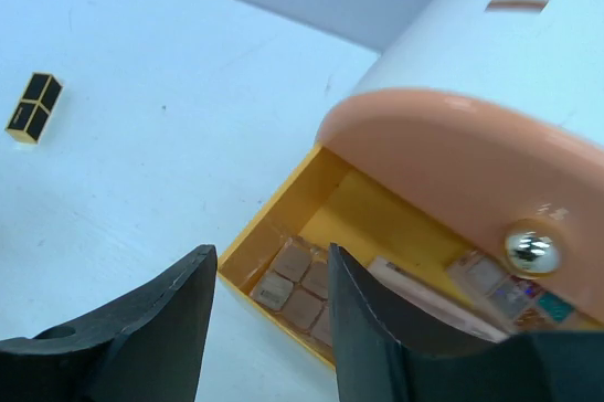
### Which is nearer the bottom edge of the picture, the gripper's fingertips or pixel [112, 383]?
pixel [112, 383]

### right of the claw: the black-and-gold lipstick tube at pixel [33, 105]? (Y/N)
N

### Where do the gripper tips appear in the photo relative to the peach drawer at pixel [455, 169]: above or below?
below

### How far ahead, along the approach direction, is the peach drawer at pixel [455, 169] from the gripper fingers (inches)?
2.2 in

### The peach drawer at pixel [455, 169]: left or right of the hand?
right

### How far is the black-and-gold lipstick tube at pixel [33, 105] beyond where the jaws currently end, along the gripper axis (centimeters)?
27.8 cm

